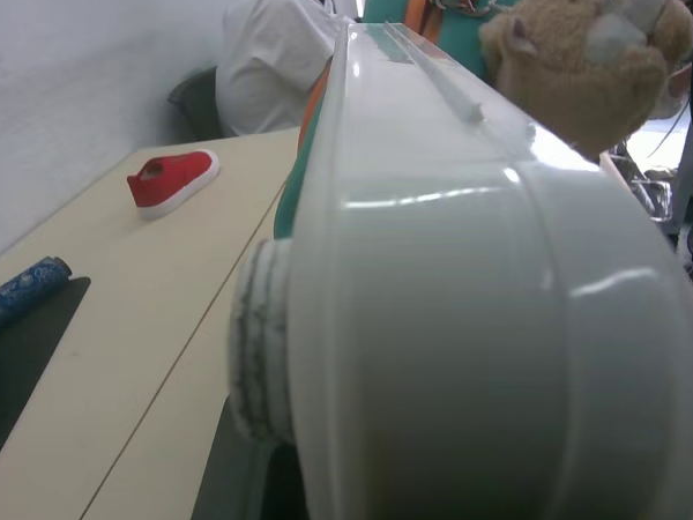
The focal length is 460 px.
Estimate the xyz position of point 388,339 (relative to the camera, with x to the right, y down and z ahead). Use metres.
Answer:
(0.005, 0.009, 0.053)

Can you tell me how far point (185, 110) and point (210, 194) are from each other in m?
0.401

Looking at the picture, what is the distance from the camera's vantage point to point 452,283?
0.177 ft

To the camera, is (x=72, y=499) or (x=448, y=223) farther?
(x=72, y=499)

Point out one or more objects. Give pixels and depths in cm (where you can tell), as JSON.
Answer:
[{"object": "plush cat", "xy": [595, 54]}, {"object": "white box", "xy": [456, 332], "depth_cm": 5.2}]

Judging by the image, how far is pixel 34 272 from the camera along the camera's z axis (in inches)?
19.92

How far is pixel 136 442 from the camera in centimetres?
33.3

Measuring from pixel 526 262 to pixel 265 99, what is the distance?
107.7 cm

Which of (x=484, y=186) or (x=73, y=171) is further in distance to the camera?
(x=73, y=171)

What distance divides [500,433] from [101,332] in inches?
18.84

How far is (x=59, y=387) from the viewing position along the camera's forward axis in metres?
0.393

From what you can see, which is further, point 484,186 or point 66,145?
point 66,145

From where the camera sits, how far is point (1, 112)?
0.647 m

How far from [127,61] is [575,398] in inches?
39.27

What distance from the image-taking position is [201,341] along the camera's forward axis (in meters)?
0.413

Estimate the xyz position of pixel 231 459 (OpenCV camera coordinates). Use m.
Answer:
(-0.017, 0.030, 0.067)

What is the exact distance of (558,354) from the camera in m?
0.052

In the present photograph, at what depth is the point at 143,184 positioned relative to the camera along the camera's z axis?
62.1cm
